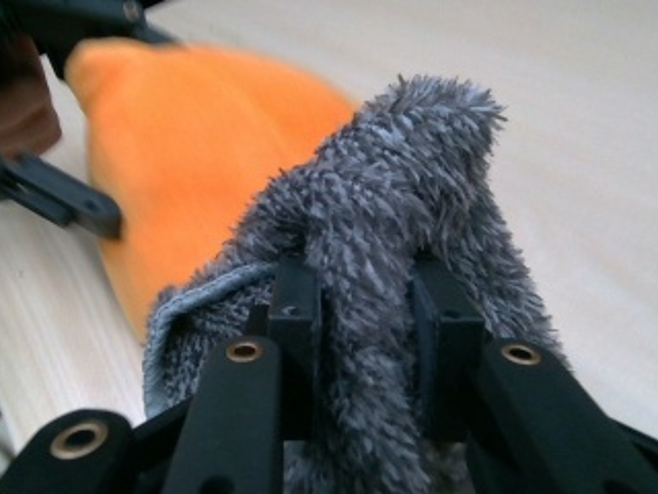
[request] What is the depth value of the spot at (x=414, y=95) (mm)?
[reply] It's roughly 89 mm from the lens.
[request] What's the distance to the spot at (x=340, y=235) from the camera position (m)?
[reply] Roughly 0.079 m from the viewpoint.
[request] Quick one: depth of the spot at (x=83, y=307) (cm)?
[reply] Maybe 22.6 cm.
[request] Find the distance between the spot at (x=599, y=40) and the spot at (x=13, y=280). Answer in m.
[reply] Estimated: 0.415 m.
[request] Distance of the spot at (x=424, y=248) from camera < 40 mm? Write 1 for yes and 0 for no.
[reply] 0
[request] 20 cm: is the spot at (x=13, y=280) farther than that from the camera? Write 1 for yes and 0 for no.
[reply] 1
